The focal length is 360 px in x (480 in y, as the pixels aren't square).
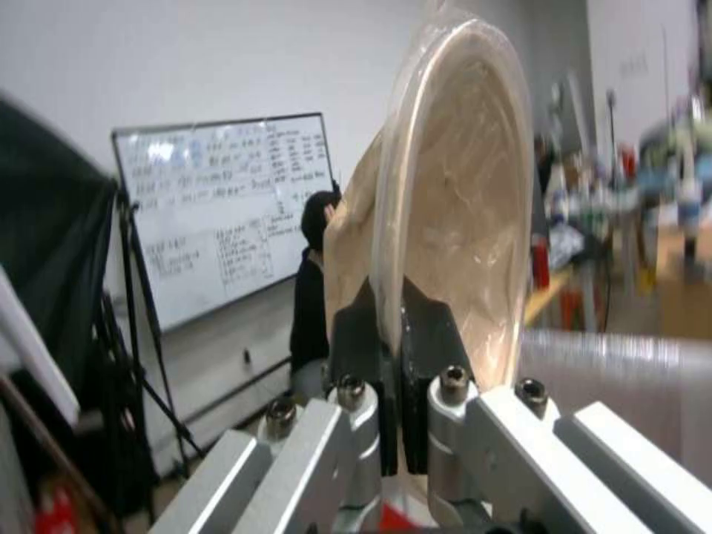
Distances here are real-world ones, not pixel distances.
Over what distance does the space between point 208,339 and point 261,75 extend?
57.06 inches

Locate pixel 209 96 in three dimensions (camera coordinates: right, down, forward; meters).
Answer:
(-0.953, -0.861, 2.366)

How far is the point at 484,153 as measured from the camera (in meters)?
0.19

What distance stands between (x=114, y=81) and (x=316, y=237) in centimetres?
144.3

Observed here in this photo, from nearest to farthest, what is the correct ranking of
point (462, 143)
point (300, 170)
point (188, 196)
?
1. point (462, 143)
2. point (188, 196)
3. point (300, 170)

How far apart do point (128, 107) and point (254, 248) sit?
95.8 centimetres

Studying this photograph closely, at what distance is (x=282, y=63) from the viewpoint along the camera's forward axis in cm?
268.8

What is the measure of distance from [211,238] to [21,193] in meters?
1.50

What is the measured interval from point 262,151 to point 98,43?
3.294 ft

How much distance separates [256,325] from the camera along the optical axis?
2.71 m

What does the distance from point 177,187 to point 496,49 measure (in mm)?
2343

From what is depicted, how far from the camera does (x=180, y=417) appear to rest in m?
2.36

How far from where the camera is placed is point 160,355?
2.13 meters

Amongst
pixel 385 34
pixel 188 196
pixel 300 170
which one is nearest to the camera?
pixel 188 196

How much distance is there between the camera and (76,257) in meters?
0.92

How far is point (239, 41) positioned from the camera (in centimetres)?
249.2

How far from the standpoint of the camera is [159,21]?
2186mm

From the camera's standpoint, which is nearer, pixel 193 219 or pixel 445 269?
pixel 445 269

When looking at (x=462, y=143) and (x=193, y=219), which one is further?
(x=193, y=219)

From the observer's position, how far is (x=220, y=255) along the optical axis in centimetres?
235.1

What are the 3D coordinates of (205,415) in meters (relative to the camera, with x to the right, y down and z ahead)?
(-1.018, 0.742, 2.456)

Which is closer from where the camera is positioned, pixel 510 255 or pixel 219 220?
pixel 510 255

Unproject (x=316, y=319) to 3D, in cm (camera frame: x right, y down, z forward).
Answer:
(-17.7, 17.0, 168.3)
